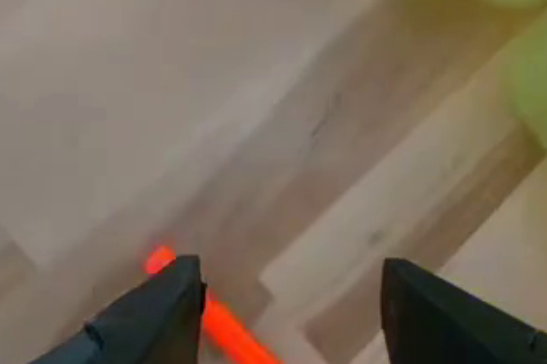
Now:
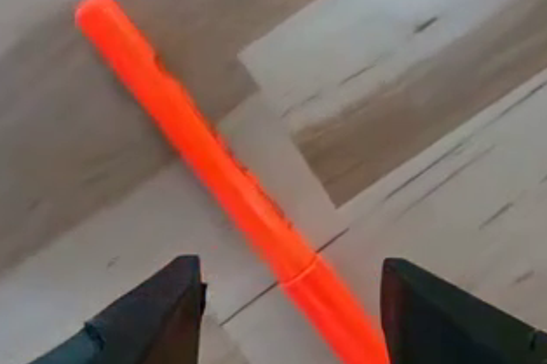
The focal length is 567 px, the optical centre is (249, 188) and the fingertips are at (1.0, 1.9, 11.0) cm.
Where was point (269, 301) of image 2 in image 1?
out of view
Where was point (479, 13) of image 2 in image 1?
[408, 224]
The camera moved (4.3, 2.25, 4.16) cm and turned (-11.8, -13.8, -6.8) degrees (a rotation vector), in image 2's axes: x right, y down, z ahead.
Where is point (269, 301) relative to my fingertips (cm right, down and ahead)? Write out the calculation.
In image 1: out of view, so can't triangulate
Estimated depth ≈ 12.9 cm
Right of the camera = (x − centre x) × depth ÷ focal length = (269 − 249) × 12.9 ÷ 567 = 0.5 cm
Down from the camera = (y − centre y) × depth ÷ focal length = (301 − 188) × 12.9 ÷ 567 = 2.6 cm
Offset = (right, down, depth) − fingertips = (0.5, 2.6, 12.9) − (1.0, 1.9, 11.0) = (-0.5, 0.7, 1.9) cm
If I closed now, would that point be between the fingertips? no
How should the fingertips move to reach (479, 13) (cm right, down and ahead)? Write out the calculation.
In image 1: (408, 224)
Lens distortion: small
With the camera's turn undone = (408, 224) rotated by (11.8, 13.8, 6.8) degrees = (572, 133)
Disparity in y = 133 − 13 = 120 px
Pixels from centre = 133 − 188 = -55 px
Depth = (focal length × move down − pixels from centre × move ahead) ÷ disparity = (567 × 2.25 − (-55) × 4.16) ÷ 120 = (1275.75 − (-228.8)) ÷ 120 = 1504.55 ÷ 120 = 12.5 cm
Right of the camera = (x − centre x) × depth ÷ focal length = (479 − 249) × 12.5 ÷ 567 = 5.1 cm
Down from the camera = (y − centre y) × depth ÷ focal length = (13 − 188) × 12.5 ÷ 567 = -3.9 cm
Offset = (right, down, depth) − fingertips = (5.1, -3.9, 12.5) − (1.0, 1.9, 11.0) = (4.1, -5.8, 1.5) cm
If I closed now, would that point be between the fingertips? no
